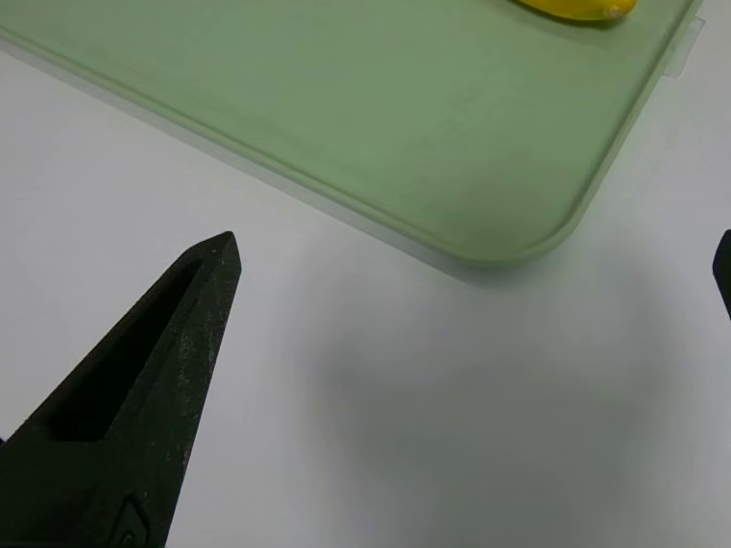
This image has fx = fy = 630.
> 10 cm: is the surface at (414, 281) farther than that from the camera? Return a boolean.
true
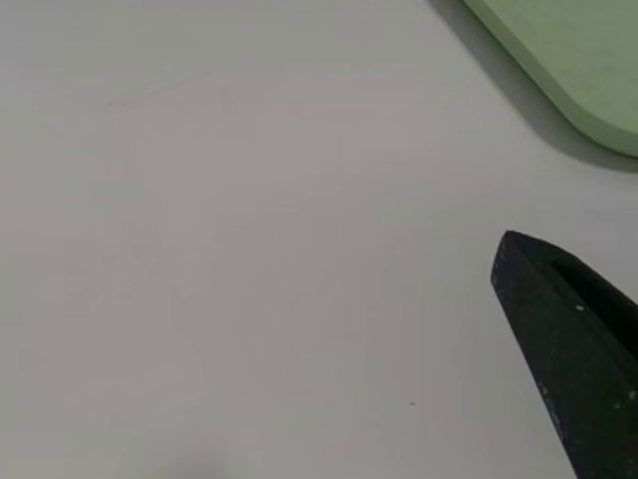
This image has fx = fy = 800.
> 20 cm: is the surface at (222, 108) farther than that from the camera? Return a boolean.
true
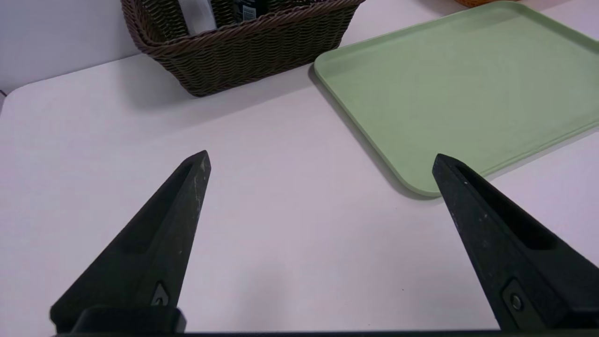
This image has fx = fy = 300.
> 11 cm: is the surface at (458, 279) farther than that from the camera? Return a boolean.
true
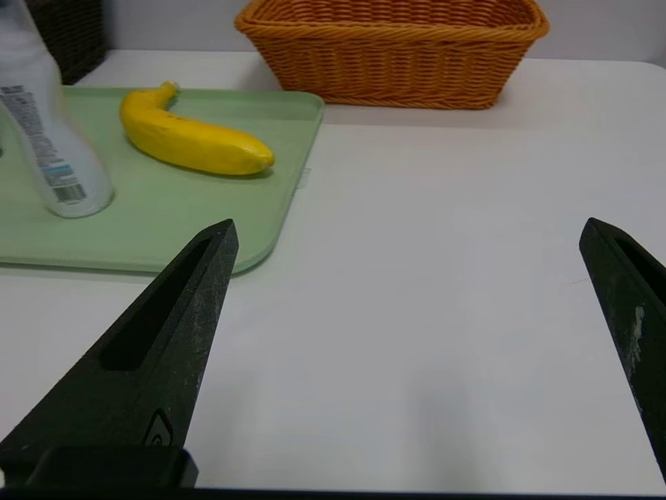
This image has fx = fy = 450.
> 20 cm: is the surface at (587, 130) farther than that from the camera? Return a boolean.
true
